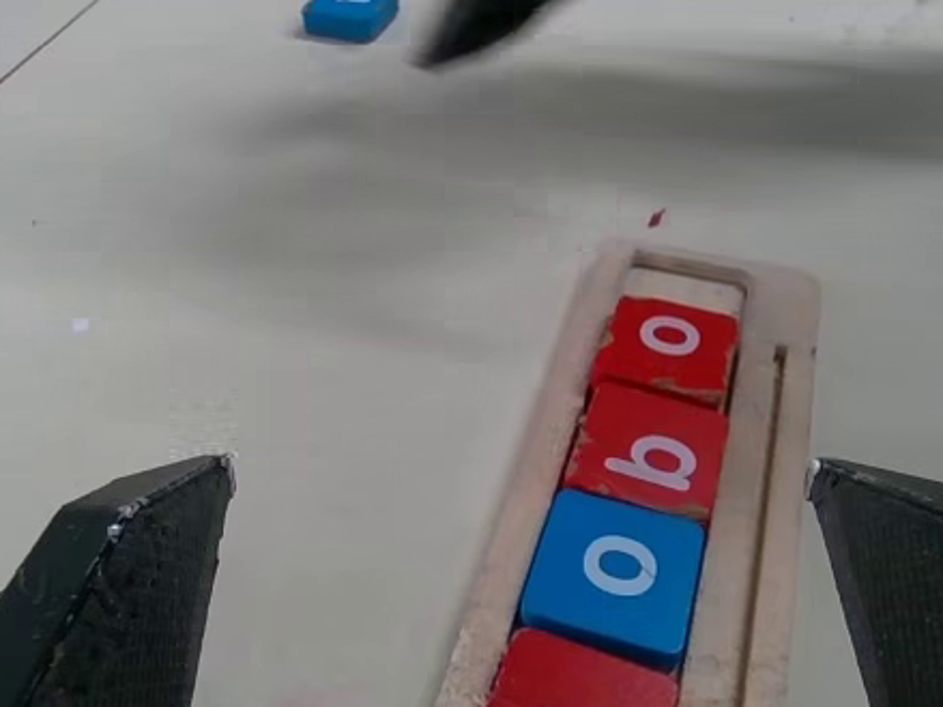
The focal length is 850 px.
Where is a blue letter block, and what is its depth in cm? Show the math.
Position in the image: (349, 9)
Opposite edges: (304, 7), (396, 15)
Apparent span = √((396 - 304)² + (15 - 7)²) = 92 px
True span ≈ 3.7 cm
Distance = focal length · true span / apparent span = 850 · 3.7 / 92 = 34.2 cm
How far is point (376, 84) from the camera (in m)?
0.312
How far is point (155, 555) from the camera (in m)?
0.079
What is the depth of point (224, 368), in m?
0.216
